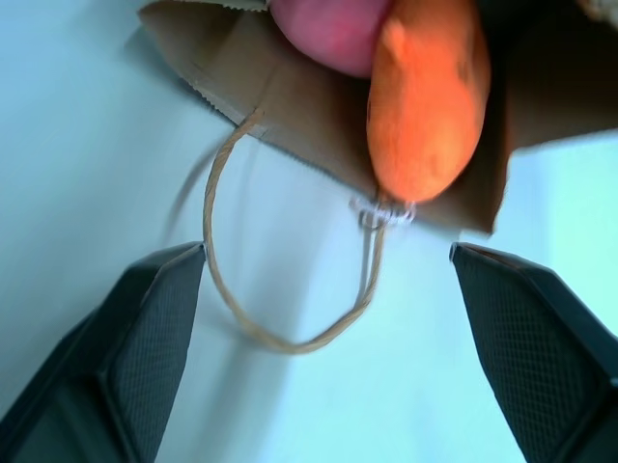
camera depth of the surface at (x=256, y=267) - 16.1 cm.
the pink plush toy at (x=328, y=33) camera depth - 16.0 cm.
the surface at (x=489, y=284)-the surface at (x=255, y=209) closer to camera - The surface at (x=489, y=284).
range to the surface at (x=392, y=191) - 17.3 cm.
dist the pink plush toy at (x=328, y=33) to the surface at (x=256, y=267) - 10.3 cm.
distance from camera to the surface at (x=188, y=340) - 9.0 cm.
